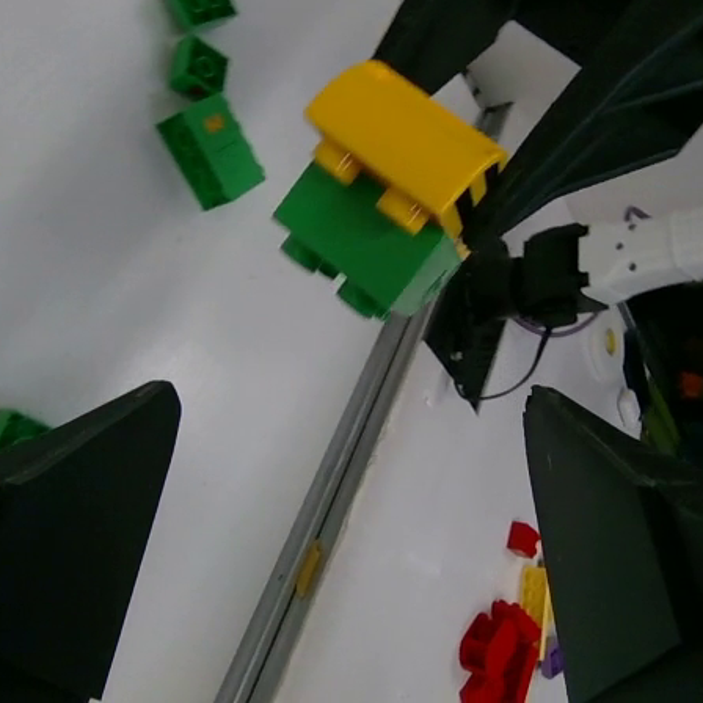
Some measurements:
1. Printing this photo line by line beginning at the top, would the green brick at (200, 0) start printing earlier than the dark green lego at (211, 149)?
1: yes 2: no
1
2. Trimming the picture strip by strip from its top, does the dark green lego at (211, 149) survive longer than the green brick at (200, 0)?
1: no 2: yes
2
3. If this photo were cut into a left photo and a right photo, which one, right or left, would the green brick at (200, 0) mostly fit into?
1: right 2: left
2
